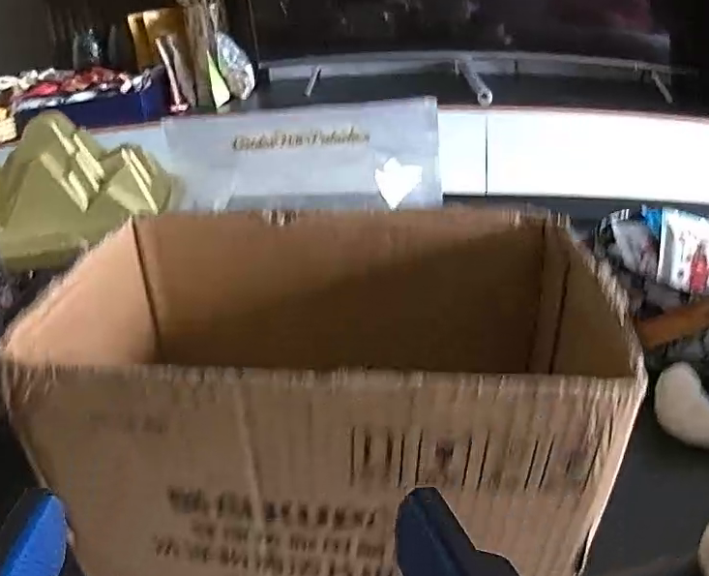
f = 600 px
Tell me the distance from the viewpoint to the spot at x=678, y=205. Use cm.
Around 133.4 cm.
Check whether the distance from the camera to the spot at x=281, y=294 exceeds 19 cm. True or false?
True
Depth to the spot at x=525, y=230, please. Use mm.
That's 300 mm.
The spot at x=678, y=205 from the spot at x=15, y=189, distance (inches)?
Just about 56.3 in.
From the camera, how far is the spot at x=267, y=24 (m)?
Approximately 1.465 m.
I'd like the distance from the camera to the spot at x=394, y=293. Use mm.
324 mm, roughly.
